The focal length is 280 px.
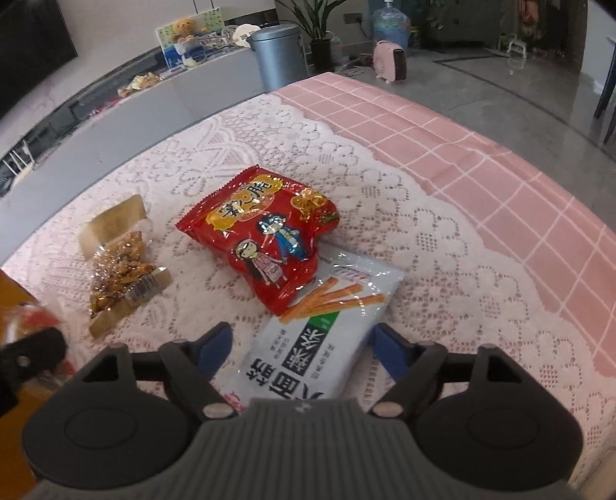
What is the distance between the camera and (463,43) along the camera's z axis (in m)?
1.763

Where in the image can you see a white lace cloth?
(443, 269)

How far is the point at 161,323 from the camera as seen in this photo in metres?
0.184

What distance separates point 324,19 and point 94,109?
146.5cm

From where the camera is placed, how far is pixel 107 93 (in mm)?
1178

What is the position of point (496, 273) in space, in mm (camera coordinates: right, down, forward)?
(132, 9, 166)

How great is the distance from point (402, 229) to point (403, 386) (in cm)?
15.1

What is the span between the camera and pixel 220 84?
127.2cm

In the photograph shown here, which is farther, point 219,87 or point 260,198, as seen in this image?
point 219,87

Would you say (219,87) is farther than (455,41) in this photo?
No

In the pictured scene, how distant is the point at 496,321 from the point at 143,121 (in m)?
1.590

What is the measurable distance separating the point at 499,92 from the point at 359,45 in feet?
3.511

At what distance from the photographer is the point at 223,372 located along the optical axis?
0.520ft

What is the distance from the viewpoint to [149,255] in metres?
0.218

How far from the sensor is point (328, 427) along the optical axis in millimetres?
51

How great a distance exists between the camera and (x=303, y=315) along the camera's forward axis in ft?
0.529

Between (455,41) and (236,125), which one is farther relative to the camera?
(455,41)

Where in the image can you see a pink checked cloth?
(499, 172)

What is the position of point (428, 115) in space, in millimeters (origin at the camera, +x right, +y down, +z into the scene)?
(152, -175, 298)
